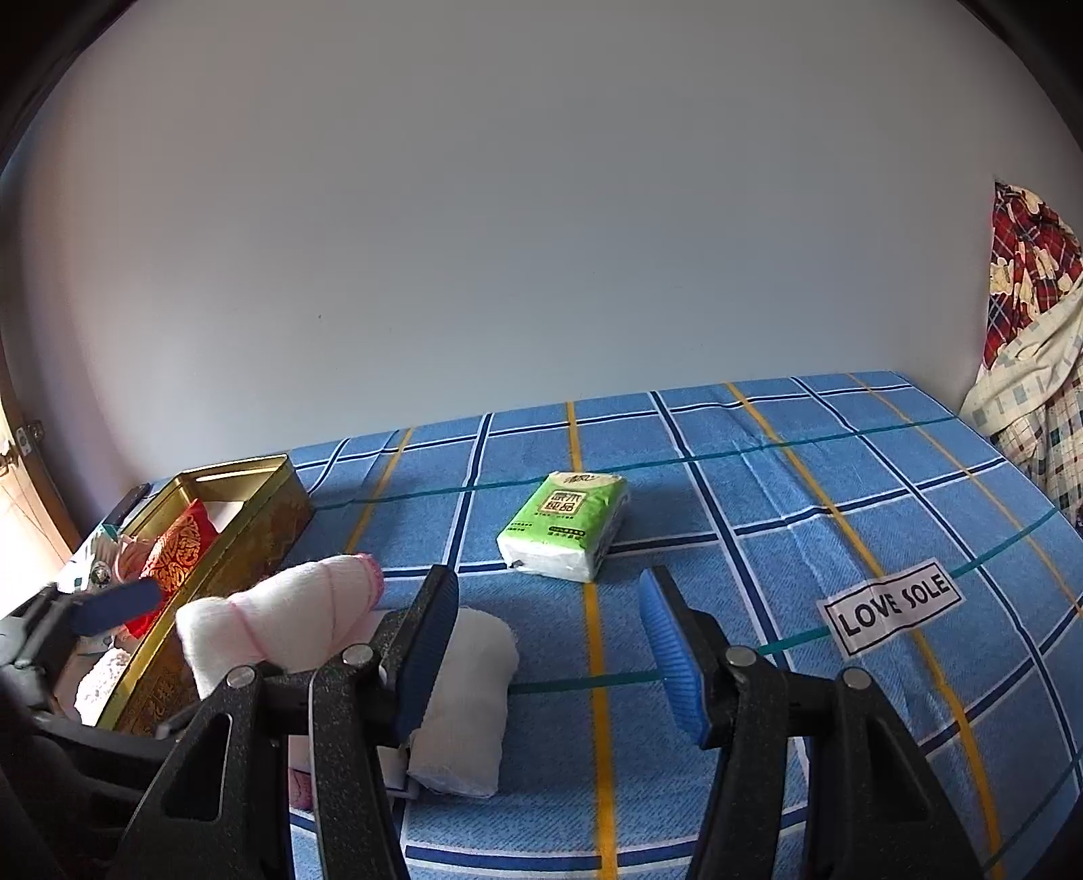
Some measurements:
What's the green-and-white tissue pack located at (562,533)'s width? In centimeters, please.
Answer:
about 5.2 cm
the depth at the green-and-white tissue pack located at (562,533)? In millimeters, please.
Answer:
about 212 mm
